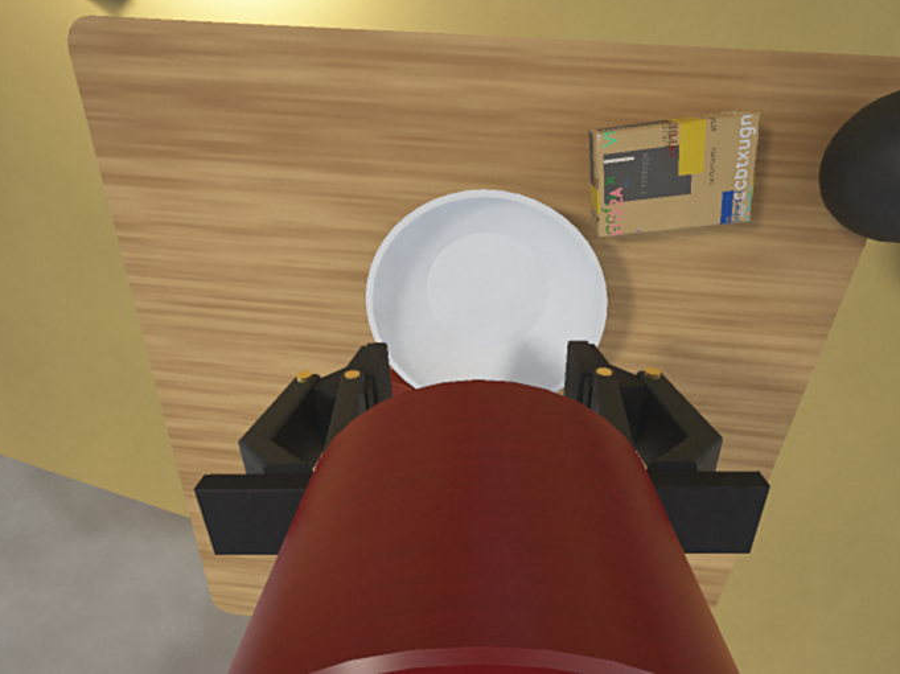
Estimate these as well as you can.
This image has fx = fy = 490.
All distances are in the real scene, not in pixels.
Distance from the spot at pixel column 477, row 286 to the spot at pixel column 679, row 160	11.1cm
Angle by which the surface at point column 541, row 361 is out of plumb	48°
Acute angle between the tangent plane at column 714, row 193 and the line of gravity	90°
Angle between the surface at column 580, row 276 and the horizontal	47°
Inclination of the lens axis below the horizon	62°
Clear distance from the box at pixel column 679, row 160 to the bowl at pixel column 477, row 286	0.7cm
